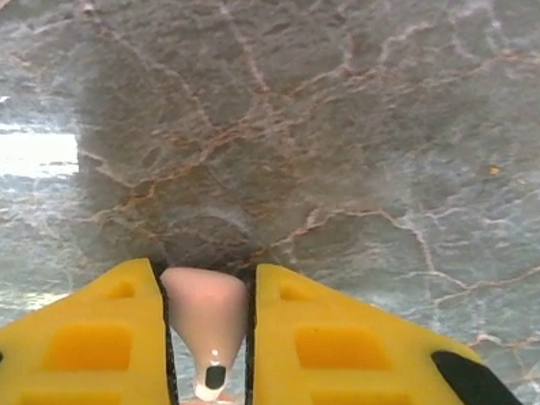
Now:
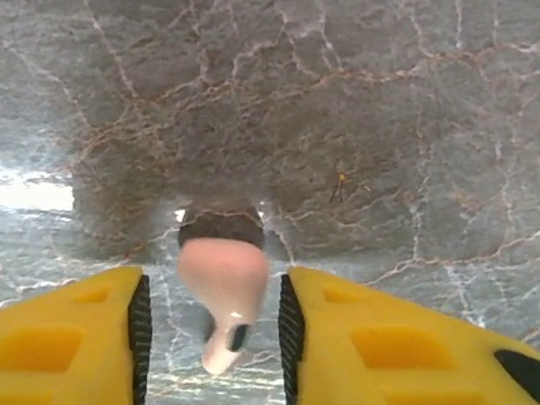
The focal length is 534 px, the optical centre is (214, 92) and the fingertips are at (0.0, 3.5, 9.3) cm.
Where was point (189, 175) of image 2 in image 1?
[322, 174]
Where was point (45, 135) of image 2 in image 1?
[160, 136]
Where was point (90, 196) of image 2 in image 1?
[208, 200]
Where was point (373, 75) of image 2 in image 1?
out of view
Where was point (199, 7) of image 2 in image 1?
out of view
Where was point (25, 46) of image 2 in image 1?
[139, 38]
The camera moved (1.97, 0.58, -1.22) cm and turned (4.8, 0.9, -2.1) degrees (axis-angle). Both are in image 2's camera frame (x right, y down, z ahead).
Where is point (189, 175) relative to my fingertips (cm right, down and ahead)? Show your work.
Match in image 1: (322, 174)
Lens distortion: small
With the camera's turn undone = (322, 174) rotated by (-4.8, -0.9, 2.1) degrees = (311, 224)
Shift in x = 311 − 189 = 122 px
Pixels from centre = 311 − 214 = 97 px
Depth = (focal length × move right − pixels from centre × move ahead) ÷ shift = (534 × 1.97 − 97 × (-1.22)) ÷ 122 = (1051.98 − (-118.34)) ÷ 122 = 1170.32 ÷ 122 = 9.6 cm
Right of the camera = (x − centre x) × depth ÷ focal length = (189 − 214) × 9.6 ÷ 534 = -0.4 cm
Down from the camera = (y − centre y) × depth ÷ focal length = (175 − 92) × 9.6 ÷ 534 = 1.5 cm
From the fingertips = (right, down, depth) − fingertips = (-0.4, 1.5, 9.6) − (0.0, 3.5, 9.3) = (-0.4, -2.0, 0.3) cm
Between the fingers? maybe
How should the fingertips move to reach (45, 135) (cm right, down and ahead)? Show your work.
Match in image 1: (160, 136)
Lens distortion: small
With the camera's turn undone = (160, 136) rotated by (-4.8, -0.9, 2.1) degrees = (148, 179)
Shift in x = 148 − 45 = 103 px
Pixels from centre = 148 − 214 = -66 px
Depth = (focal length × move right − pixels from centre × move ahead) ÷ shift = (534 × 1.97 − (-66) × (-1.22)) ÷ 103 = (1051.98 − 80.52) ÷ 103 = 971.46 ÷ 103 = 9.4 cm
Right of the camera = (x − centre x) × depth ÷ focal length = (45 − 214) × 9.4 ÷ 534 = -3.0 cm
Down from the camera = (y − centre y) × depth ÷ focal length = (135 − 92) × 9.4 ÷ 534 = 0.8 cm
From the fingertips = (right, down, depth) − fingertips = (-3.0, 0.8, 9.4) − (0.0, 3.5, 9.3) = (-3.0, -2.7, 0.1) cm
Between the fingers? no
